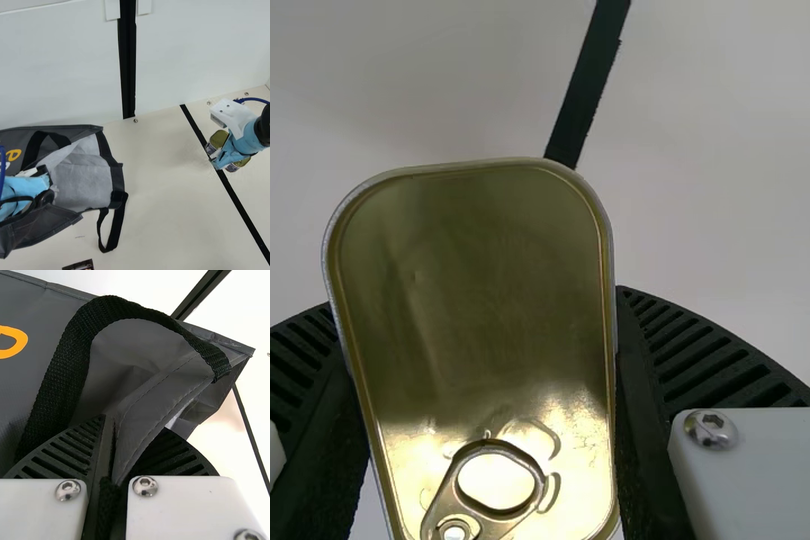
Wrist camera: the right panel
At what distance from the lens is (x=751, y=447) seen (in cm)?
6.1

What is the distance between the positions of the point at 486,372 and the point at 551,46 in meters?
0.200

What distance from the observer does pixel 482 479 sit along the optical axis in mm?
92

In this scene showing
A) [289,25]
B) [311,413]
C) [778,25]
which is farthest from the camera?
[778,25]

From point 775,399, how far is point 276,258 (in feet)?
0.732

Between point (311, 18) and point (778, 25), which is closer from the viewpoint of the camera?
point (311, 18)

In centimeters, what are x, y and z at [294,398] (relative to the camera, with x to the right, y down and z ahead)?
(-4.4, 2.3, 7.8)

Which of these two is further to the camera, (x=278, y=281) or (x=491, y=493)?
(x=278, y=281)

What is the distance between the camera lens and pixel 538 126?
0.236 m

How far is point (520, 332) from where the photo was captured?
0.091 m

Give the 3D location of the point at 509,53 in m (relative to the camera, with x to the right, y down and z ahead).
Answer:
(-0.016, -0.113, 0.229)

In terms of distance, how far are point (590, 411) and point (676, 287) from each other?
0.182m

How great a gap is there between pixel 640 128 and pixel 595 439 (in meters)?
0.196

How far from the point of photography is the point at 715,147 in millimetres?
258

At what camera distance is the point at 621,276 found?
9.98 inches

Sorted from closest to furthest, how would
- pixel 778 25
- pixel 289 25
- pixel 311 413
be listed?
pixel 311 413
pixel 289 25
pixel 778 25

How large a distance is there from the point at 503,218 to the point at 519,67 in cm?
17.3

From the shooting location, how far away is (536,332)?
0.091 metres

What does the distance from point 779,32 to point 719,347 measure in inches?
9.89

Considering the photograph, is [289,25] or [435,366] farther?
[289,25]

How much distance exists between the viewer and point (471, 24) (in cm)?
22.4

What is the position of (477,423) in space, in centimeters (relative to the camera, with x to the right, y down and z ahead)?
(-1.3, 3.2, 9.2)

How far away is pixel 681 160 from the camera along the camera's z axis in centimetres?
25.5
